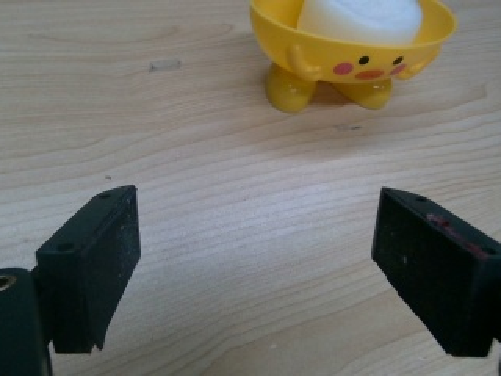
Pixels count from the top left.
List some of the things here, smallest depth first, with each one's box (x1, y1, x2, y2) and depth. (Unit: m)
1. white soap bar: [297, 0, 423, 45]; 0.177 m
2. yellow soap dish: [250, 0, 457, 113]; 0.187 m

